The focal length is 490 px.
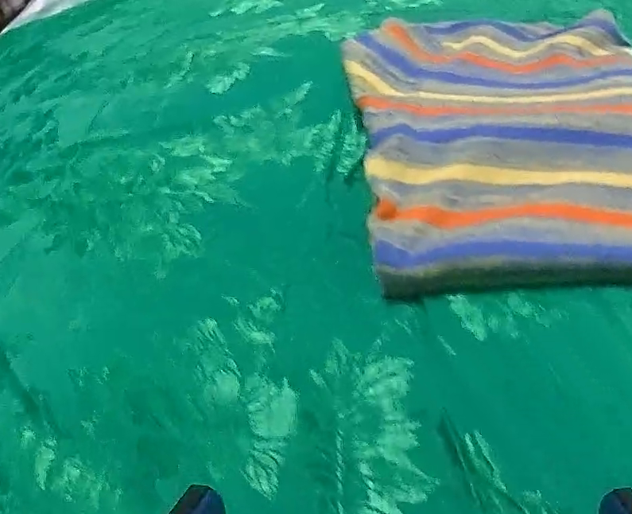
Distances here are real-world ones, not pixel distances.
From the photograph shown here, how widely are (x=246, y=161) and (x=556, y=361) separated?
193 millimetres

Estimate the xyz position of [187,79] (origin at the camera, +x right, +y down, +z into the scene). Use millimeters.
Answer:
(-106, -145, 371)

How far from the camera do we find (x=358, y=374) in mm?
174

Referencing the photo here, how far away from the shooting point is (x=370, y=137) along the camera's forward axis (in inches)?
9.26

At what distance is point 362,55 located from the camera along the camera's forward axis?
311mm

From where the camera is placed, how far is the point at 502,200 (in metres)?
0.202

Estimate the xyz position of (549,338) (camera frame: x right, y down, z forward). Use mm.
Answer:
(88, 29, 170)

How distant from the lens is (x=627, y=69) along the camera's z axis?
26.3 cm

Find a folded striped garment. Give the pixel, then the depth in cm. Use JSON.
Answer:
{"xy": [535, 163], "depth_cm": 21.4}

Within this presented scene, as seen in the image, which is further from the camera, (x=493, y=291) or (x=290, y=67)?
(x=290, y=67)

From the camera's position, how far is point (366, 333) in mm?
185

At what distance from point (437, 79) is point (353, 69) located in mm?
55

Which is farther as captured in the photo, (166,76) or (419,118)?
(166,76)

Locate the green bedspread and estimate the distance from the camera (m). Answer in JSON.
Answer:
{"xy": [176, 305], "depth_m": 0.212}

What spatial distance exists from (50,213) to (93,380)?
0.478ft

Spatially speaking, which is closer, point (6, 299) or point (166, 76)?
point (6, 299)

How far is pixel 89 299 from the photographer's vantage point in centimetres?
22.5

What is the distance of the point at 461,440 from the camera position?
150 millimetres

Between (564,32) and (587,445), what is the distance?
29.7 cm
